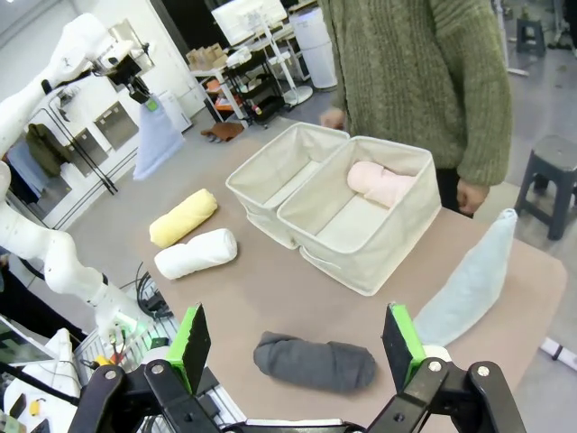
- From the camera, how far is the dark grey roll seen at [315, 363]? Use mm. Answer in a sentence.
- From where the picture was taken, the dark grey roll seen at [315, 363] is about 485mm away.
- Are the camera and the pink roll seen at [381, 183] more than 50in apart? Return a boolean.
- False
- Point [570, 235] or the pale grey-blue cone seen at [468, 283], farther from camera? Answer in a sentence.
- In this photo, of point [570, 235] and the pale grey-blue cone seen at [468, 283], the more distant one is point [570, 235].
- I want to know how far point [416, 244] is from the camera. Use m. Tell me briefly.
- Measured from the camera, point [416, 244] is 0.641m away.
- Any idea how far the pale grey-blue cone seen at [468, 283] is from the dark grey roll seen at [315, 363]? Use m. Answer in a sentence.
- The segment joining the pale grey-blue cone seen at [468, 283] and the dark grey roll seen at [315, 363] has a length of 0.264m.
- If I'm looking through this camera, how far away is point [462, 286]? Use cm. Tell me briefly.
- The estimated depth of point [462, 286] from the camera is 43.4cm.
